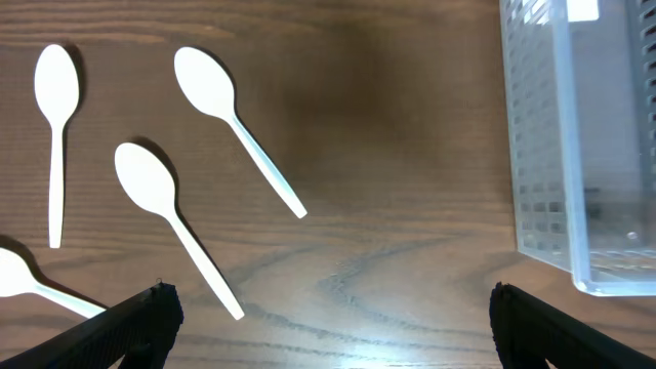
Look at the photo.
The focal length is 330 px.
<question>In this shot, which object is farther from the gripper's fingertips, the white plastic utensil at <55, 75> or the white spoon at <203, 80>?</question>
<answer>white plastic utensil</answer>
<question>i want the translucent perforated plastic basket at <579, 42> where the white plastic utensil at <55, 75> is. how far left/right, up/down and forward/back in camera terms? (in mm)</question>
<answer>left by 443 / down by 24 / forward by 9</answer>
